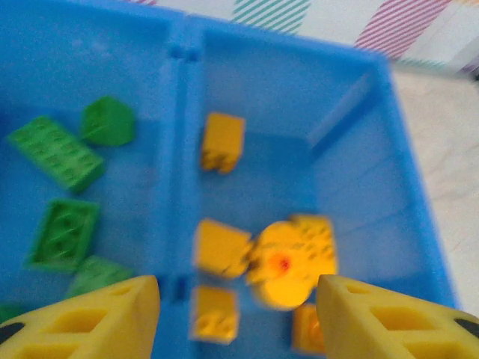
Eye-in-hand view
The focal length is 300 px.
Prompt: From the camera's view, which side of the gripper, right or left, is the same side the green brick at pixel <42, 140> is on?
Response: left

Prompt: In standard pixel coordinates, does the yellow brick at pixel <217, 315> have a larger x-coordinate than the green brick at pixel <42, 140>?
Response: yes

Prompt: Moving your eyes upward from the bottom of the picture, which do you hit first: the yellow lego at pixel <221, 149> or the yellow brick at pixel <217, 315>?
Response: the yellow brick

